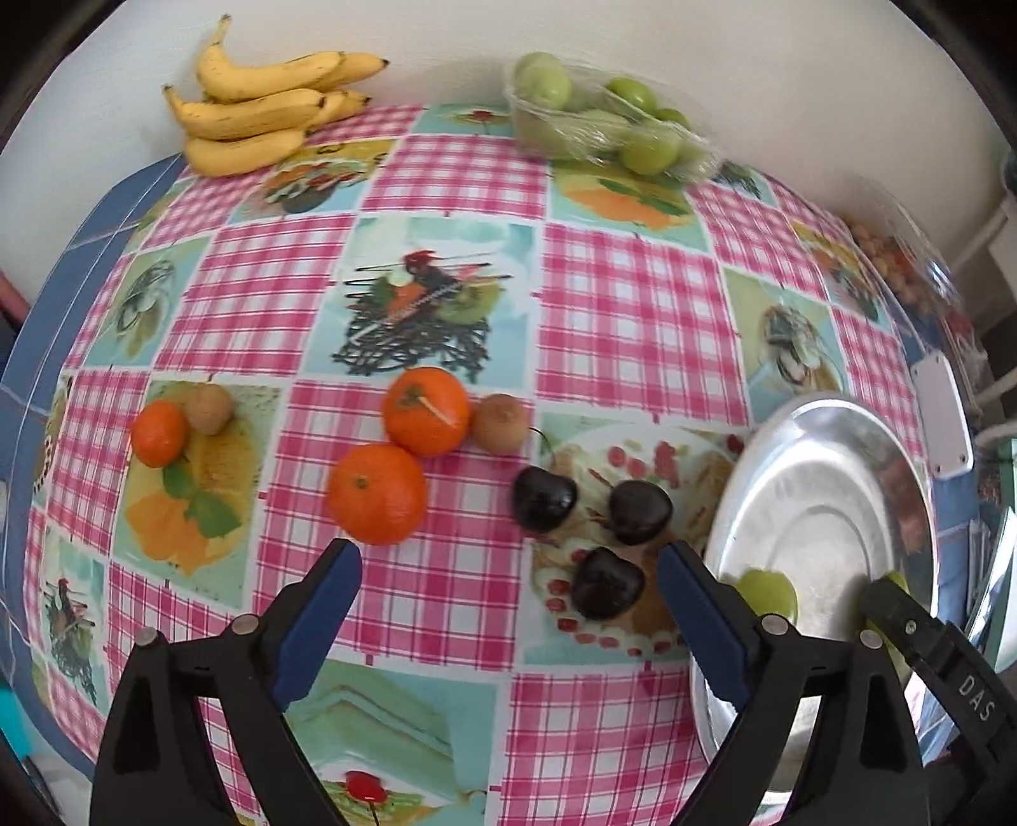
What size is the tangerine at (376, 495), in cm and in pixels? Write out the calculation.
True size ≈ 3.8 cm
Edges: (376, 443), (376, 544)
Apparent size = 544 - 443 = 101 px
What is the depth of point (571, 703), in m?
0.141
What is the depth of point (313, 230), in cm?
21.3
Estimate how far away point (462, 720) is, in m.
0.135
